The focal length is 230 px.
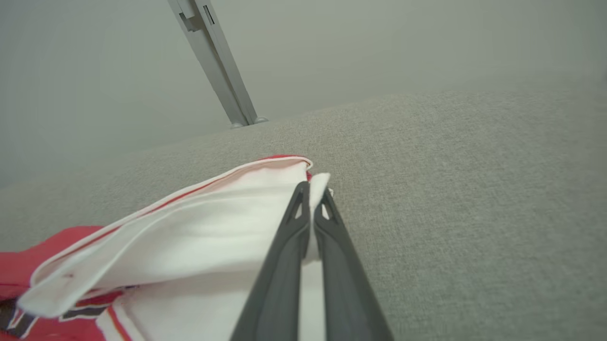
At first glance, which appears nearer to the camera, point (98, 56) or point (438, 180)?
point (438, 180)

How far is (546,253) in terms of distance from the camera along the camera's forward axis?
0.377ft

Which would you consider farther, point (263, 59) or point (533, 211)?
point (263, 59)

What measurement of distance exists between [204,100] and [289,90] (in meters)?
0.22

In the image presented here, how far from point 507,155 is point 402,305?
0.456 feet

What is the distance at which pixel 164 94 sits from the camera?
0.57 m

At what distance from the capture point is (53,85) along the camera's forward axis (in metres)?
0.55

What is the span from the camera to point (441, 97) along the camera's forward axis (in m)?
0.25

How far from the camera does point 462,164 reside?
0.17m

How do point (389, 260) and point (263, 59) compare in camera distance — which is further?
point (263, 59)

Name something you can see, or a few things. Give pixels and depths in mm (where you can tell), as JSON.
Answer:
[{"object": "grey metal post", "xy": [213, 62], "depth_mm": 530}, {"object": "white fabric", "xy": [189, 227]}]

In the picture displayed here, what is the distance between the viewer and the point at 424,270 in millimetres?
122

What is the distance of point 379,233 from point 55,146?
95.1 centimetres

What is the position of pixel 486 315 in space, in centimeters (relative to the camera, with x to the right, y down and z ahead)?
(8.3, 6.6, 10.2)

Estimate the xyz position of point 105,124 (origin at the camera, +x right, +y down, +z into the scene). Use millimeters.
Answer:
(-539, -125, 623)

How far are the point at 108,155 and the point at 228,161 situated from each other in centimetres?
67.5

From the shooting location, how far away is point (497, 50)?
0.51 m

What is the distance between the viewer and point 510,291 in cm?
10.7
